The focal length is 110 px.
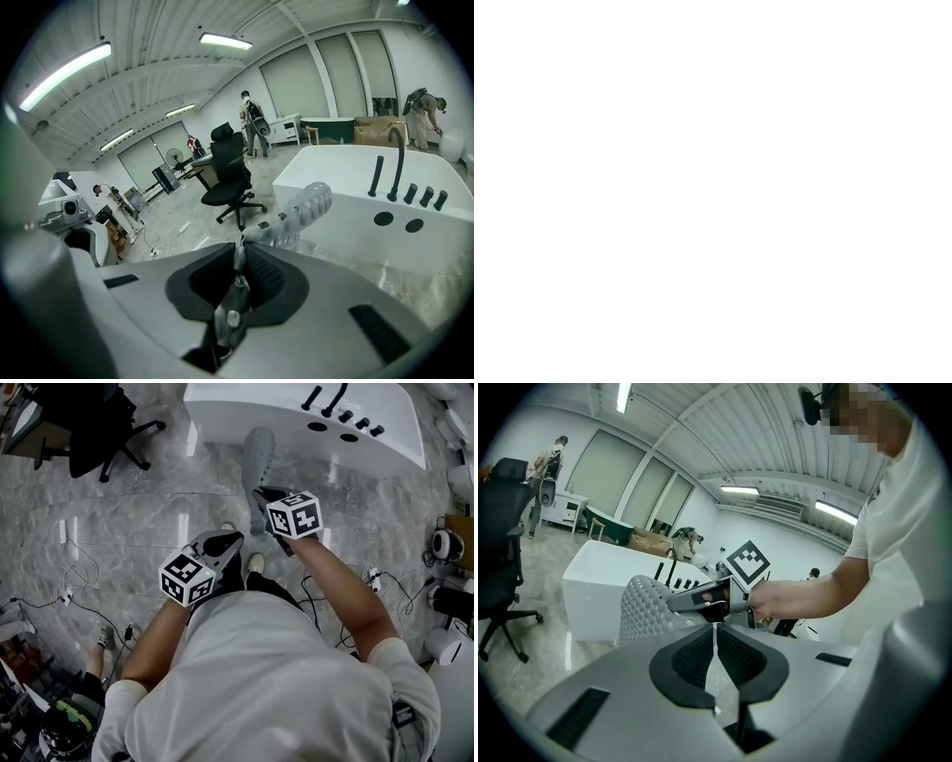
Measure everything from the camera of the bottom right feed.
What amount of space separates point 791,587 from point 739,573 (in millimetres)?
105

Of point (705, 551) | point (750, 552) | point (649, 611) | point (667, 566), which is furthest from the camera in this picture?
point (705, 551)

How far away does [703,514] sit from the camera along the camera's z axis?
398.3 centimetres

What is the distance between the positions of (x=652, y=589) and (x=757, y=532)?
362.3 cm

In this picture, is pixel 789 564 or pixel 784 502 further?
pixel 789 564

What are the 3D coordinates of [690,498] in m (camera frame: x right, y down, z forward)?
(-0.832, -2.462, 3.385)

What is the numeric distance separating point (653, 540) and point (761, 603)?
250.9 centimetres

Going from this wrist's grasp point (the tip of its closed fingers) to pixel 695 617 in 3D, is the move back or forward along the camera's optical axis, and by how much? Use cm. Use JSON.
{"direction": "forward", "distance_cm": 7.0}

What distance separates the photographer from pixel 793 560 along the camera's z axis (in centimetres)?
256.8

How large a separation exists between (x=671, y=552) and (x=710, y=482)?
2.622 m

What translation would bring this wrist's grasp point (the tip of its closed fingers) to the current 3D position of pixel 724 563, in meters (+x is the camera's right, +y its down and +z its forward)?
(0.007, -0.064, 0.047)

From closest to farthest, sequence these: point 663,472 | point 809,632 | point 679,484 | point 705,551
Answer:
point 809,632 → point 663,472 → point 679,484 → point 705,551

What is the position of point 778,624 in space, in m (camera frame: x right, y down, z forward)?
(1.287, 1.078, 1.930)

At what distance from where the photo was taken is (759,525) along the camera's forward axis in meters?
3.238

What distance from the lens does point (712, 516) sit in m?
4.243

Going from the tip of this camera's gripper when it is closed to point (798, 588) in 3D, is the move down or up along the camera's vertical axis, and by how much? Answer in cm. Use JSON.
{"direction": "up", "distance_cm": 2.2}

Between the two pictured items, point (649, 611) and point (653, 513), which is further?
point (653, 513)

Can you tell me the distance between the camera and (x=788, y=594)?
172 millimetres

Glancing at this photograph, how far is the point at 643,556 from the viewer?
1125mm

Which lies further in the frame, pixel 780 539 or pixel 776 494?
pixel 780 539

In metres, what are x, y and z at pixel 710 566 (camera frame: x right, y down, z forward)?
(-0.111, -0.120, 3.345)

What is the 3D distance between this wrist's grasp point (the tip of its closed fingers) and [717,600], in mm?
61

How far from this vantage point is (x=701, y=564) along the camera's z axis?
158.03 inches

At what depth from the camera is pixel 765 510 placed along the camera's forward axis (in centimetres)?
274.5

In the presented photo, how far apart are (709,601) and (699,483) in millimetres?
4379

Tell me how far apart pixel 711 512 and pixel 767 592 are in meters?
4.631

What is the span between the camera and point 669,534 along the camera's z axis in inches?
140.89
